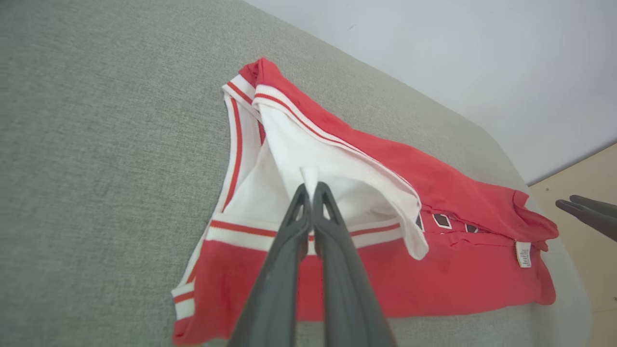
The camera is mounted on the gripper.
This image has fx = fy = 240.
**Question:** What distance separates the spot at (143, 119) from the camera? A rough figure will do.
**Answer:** approx. 6 inches

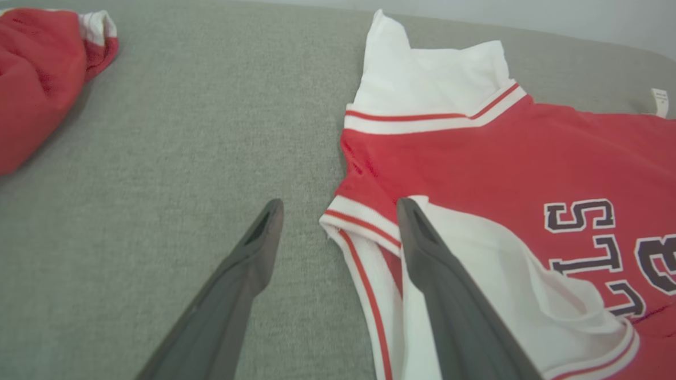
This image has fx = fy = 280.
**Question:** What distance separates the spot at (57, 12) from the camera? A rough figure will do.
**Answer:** approx. 7 inches

